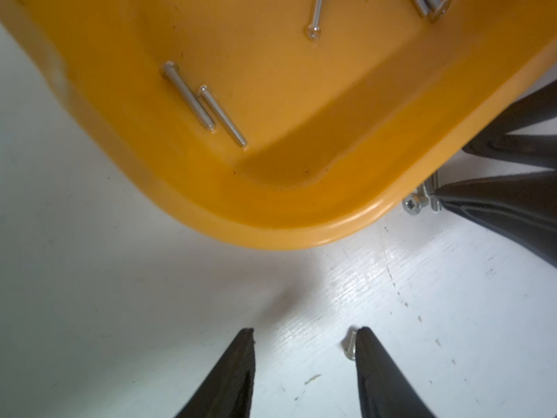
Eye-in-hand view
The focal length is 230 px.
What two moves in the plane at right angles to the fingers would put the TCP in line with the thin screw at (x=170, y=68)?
Left by 2.6 inches, up by 3.6 inches.
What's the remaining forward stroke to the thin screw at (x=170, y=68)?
2.6 inches.
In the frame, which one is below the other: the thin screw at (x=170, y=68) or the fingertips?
The fingertips.
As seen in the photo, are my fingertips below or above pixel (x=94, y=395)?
Above.
